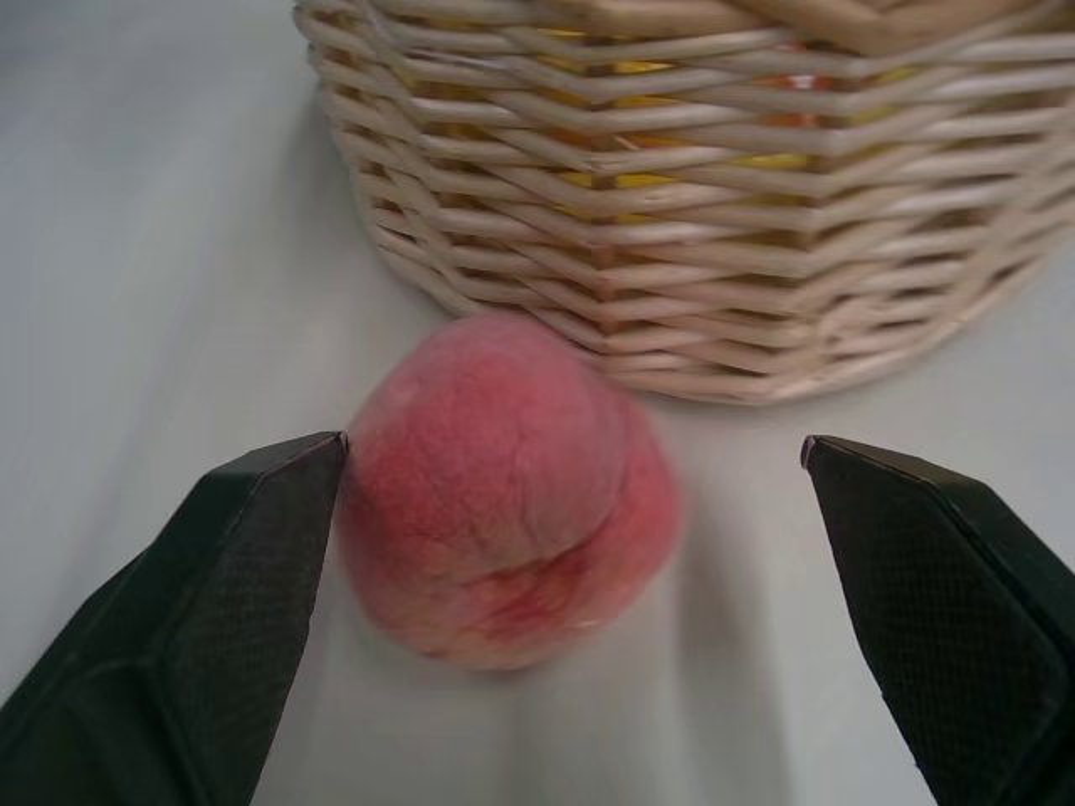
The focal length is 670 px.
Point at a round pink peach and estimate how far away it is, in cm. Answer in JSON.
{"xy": [504, 487], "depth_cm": 9.1}
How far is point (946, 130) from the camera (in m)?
0.105
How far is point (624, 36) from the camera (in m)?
0.098
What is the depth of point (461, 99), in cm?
12.2
